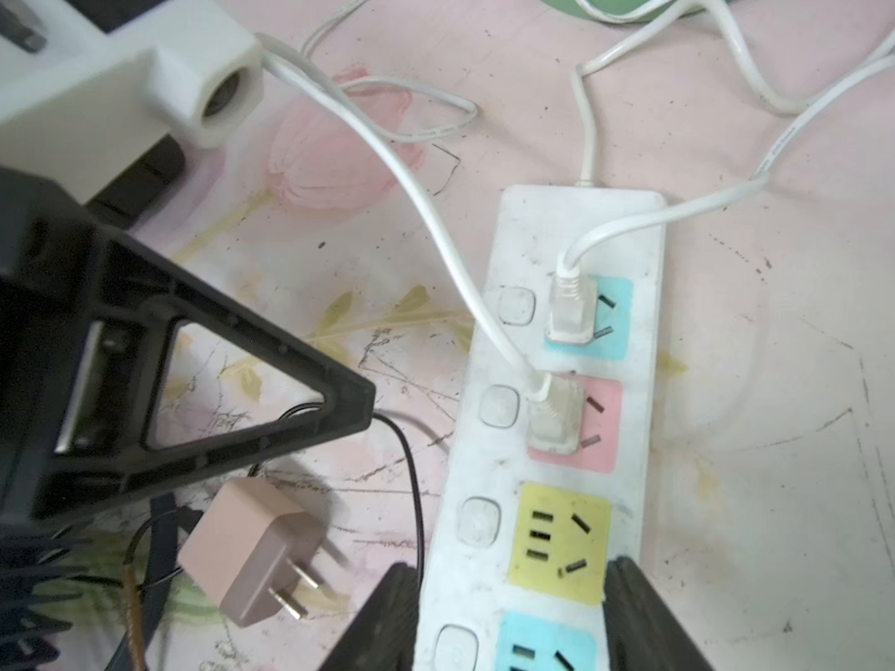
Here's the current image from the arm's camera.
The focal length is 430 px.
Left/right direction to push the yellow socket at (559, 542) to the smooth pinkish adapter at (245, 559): left.
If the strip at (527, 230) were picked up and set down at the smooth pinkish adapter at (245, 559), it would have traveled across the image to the left.
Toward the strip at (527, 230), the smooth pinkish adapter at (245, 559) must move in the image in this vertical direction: up.
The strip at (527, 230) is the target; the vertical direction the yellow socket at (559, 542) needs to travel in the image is up.
